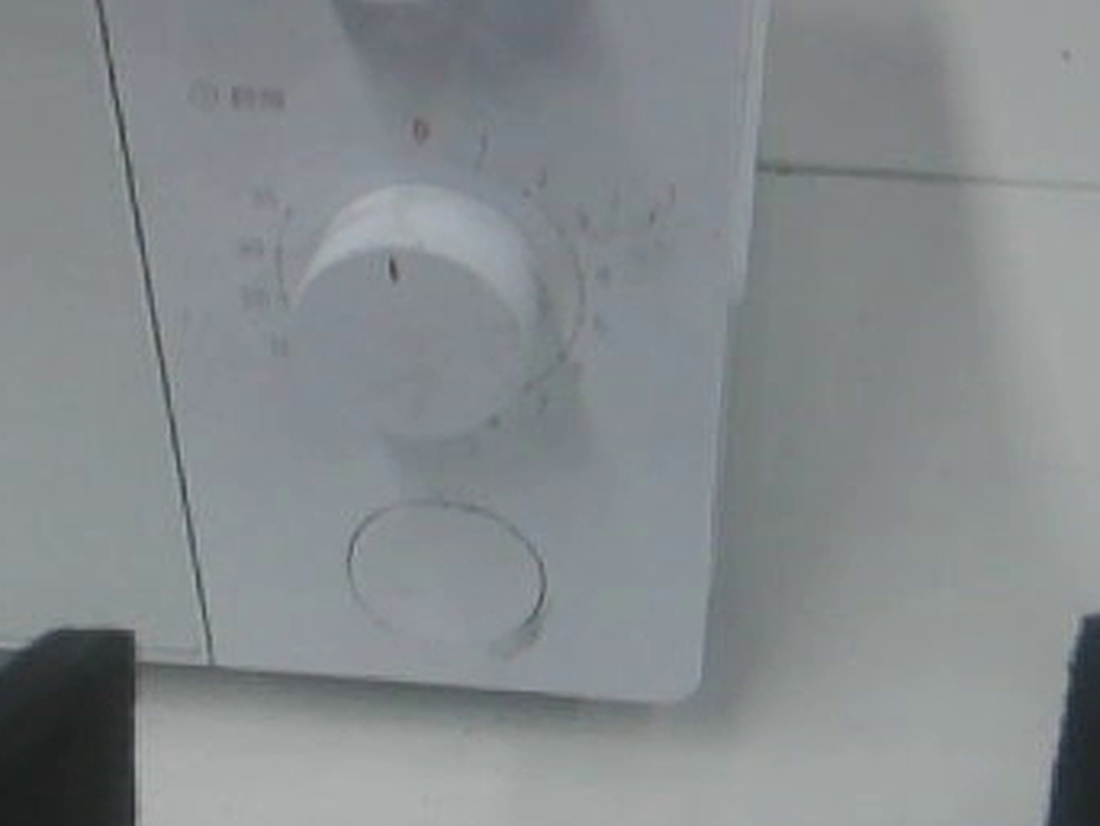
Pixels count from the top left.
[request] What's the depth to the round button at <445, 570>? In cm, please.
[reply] 28.5 centimetres
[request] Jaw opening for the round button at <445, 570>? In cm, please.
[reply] 3.6 centimetres
